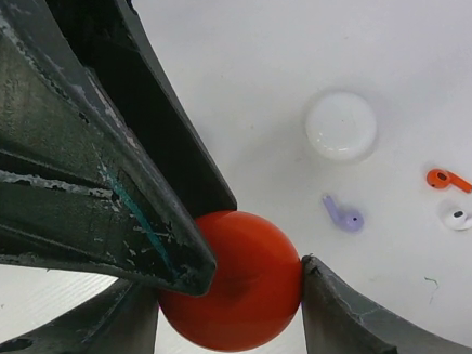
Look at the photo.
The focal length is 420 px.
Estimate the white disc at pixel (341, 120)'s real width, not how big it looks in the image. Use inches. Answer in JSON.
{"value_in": 1.9}
